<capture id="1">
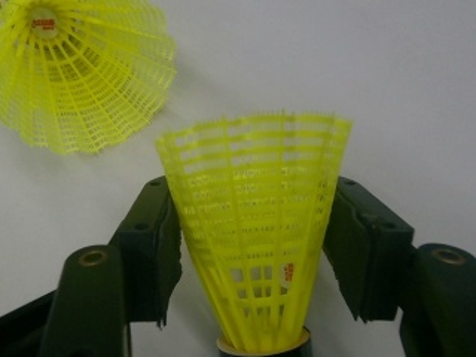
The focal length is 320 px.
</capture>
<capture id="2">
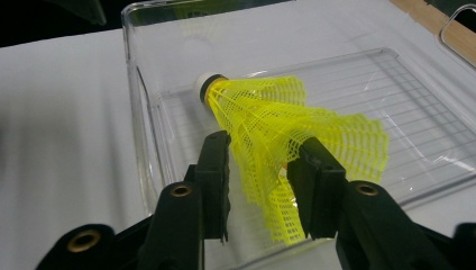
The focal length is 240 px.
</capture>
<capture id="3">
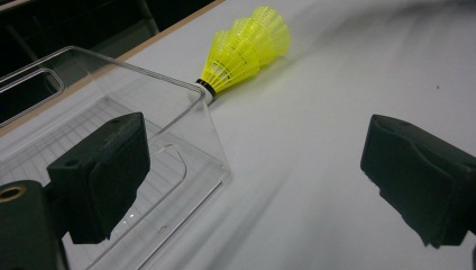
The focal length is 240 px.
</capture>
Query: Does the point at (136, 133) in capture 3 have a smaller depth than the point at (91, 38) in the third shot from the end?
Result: Yes
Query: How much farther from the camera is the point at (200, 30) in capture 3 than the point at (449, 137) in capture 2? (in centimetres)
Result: 27.7 cm
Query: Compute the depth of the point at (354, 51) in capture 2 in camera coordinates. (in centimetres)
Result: 26.0 cm
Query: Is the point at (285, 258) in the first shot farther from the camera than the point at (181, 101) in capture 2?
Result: No
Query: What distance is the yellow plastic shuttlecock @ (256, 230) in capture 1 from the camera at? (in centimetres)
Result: 7.9 cm
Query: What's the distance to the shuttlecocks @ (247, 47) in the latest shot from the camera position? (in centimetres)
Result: 26.8 cm
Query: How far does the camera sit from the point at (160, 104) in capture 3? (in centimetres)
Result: 21.3 cm
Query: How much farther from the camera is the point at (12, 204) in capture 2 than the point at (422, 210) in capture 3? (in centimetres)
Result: 8.2 cm
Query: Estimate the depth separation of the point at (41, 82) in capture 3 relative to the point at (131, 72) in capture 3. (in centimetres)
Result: 112.4 cm
